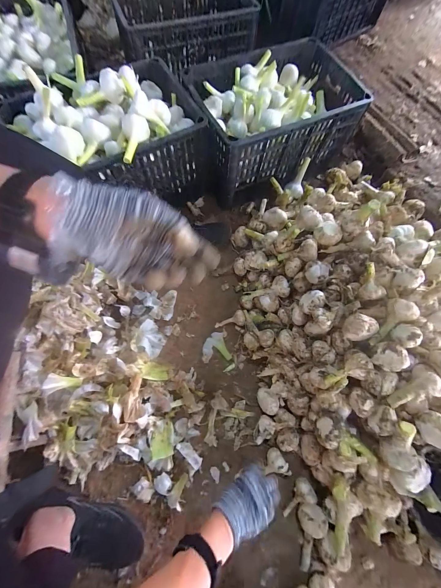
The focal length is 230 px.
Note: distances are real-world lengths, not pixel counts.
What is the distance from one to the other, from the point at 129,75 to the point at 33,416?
0.837m

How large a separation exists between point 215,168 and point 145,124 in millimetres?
226

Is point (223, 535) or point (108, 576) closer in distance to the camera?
point (223, 535)

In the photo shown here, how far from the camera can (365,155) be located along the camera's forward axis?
854mm

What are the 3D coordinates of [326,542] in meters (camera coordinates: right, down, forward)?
(0.214, 0.503, 0.462)

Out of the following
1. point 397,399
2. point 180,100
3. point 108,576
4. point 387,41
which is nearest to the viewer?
point 397,399

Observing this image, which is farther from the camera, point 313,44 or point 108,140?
point 313,44

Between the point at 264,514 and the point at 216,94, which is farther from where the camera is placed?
the point at 216,94

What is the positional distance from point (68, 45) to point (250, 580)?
1.564 meters

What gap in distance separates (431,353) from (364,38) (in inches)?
48.76

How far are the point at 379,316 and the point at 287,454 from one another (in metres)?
0.395

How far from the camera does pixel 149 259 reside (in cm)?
24.7

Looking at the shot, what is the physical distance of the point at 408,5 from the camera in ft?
3.377

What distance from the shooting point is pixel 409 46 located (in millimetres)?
927

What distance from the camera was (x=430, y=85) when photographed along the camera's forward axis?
0.835 meters

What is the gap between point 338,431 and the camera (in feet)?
1.381

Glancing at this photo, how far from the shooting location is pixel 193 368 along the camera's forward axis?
60.1cm

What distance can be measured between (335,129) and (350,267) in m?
0.448

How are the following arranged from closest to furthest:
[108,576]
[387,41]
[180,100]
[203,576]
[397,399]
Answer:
[203,576], [397,399], [108,576], [180,100], [387,41]

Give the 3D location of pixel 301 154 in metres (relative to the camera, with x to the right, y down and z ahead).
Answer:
(0.248, -0.426, 0.698)

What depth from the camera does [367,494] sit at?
1.416ft

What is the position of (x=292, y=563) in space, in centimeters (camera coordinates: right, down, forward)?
(15.3, 57.2, 48.6)

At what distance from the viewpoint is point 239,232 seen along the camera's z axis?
2.197 feet
